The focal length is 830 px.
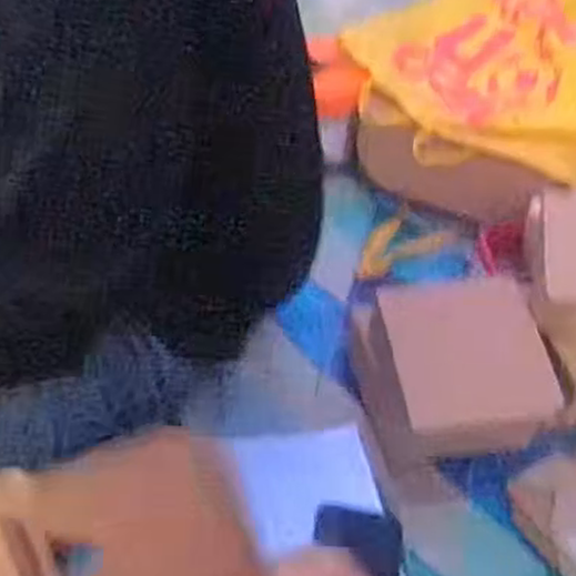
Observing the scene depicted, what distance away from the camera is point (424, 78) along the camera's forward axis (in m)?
1.00

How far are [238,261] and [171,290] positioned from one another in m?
0.07

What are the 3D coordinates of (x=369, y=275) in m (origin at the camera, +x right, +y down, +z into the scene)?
(0.095, -0.016, 0.975)

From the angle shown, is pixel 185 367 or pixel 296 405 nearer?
pixel 185 367

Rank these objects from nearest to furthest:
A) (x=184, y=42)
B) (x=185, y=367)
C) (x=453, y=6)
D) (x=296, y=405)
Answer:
(x=184, y=42) < (x=185, y=367) < (x=296, y=405) < (x=453, y=6)

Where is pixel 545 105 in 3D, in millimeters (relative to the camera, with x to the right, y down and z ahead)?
(308, -219, 987)

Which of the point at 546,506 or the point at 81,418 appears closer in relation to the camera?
the point at 81,418

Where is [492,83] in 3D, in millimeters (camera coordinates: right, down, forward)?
(250, -252, 1007)

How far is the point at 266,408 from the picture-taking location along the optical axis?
779 mm

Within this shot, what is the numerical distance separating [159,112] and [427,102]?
394mm

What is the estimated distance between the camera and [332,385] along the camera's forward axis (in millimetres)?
839

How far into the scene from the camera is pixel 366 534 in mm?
768

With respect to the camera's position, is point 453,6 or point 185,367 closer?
point 185,367

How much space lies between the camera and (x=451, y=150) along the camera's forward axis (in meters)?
0.94

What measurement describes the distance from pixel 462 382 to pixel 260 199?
0.961 ft

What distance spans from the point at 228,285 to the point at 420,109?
358 mm

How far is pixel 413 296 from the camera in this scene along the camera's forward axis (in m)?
0.90

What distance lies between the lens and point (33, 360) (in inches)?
24.11

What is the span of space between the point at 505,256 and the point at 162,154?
425mm

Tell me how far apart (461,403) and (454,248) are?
18.8cm

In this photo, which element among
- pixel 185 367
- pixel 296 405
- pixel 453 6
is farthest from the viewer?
pixel 453 6

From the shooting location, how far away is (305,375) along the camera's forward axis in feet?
2.68

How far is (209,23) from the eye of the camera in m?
0.63
